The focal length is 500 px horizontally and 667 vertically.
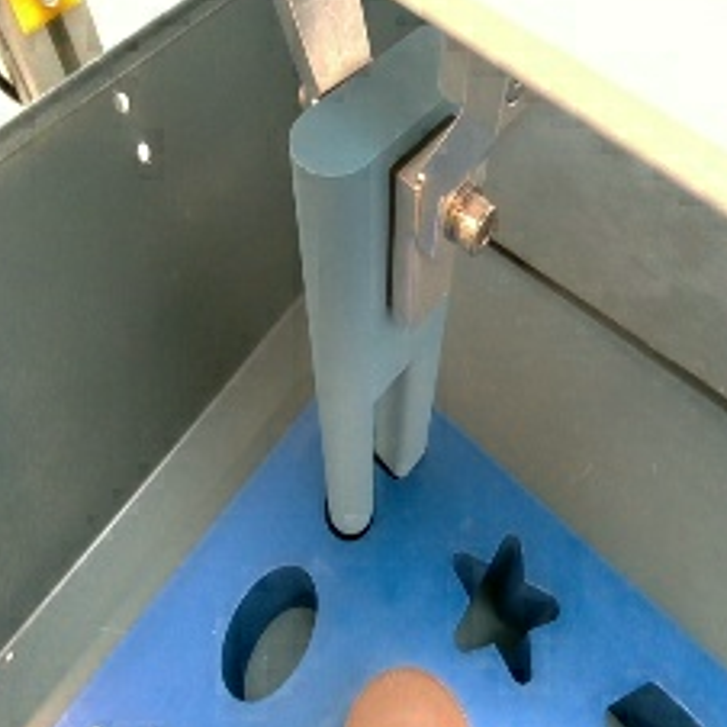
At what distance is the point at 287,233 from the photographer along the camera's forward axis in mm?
325

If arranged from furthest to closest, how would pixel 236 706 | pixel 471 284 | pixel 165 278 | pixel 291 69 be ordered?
pixel 471 284 → pixel 291 69 → pixel 165 278 → pixel 236 706

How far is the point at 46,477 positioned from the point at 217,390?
0.323ft

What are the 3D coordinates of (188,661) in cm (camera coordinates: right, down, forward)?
(-7.0, 9.0, 20.0)

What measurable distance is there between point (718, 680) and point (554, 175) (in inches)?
9.38

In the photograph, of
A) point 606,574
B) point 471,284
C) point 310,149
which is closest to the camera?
point 310,149

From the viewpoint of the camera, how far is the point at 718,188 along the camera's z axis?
59 millimetres

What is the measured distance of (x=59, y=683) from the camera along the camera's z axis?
0.241 meters

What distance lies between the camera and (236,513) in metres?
0.227

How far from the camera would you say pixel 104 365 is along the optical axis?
252 millimetres

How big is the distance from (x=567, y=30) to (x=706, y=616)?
0.280 meters

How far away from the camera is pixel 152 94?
0.235m

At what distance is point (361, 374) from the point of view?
145 mm

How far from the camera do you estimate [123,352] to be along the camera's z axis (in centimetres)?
25.8

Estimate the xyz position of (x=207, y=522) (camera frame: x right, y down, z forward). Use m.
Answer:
(-0.086, 0.066, 0.277)

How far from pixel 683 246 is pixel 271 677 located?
0.996ft

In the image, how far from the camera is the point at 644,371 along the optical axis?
324mm

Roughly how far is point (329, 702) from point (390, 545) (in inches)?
2.13

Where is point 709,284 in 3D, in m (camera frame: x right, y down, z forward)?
(0.212, -0.036, 0.305)

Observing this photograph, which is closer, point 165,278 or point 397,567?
point 397,567

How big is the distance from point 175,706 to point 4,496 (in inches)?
4.49

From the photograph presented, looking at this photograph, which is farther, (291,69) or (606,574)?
(291,69)

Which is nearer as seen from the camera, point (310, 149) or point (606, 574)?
point (310, 149)
